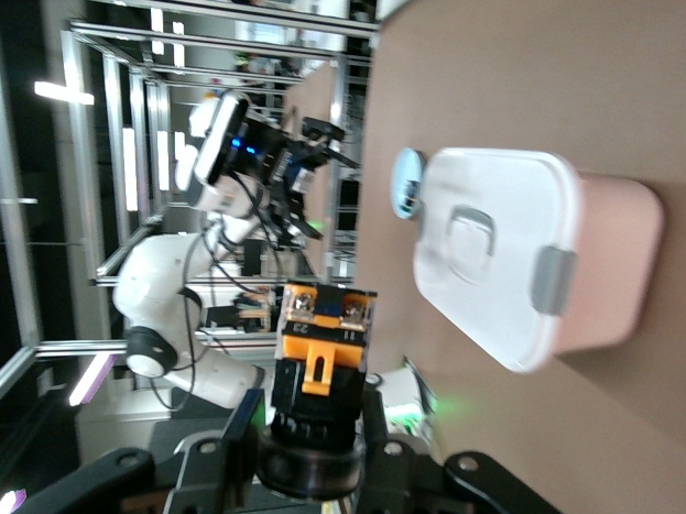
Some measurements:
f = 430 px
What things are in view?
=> Robot arms, a lidded container, a gripper, a metal frame, cables, lights, a tan surface
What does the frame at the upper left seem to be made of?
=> It seems to be made of metal.
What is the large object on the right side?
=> A pink container with a white lid
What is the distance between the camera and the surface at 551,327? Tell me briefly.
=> The surface at 551,327 sits 43.4 cm from the camera.
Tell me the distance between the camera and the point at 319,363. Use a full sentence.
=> The estimated depth of the point at 319,363 from the camera is 13.6 cm.
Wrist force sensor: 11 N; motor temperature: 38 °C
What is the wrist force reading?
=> 11 N
